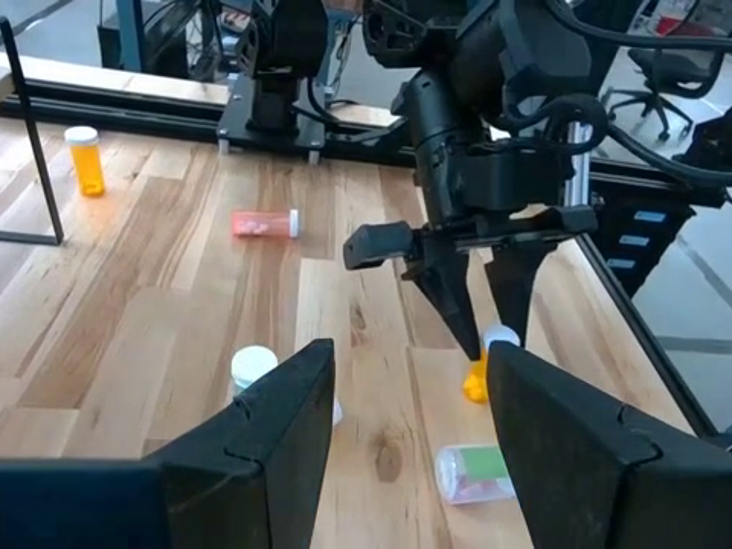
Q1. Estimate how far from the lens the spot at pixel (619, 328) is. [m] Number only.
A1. 0.468

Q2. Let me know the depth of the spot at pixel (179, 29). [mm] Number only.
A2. 2138

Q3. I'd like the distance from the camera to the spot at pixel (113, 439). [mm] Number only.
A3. 306

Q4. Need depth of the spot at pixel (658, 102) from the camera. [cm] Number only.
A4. 343.3

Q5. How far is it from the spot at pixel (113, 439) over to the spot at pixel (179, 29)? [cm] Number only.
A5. 226.2

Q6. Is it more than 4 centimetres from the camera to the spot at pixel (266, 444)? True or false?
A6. True

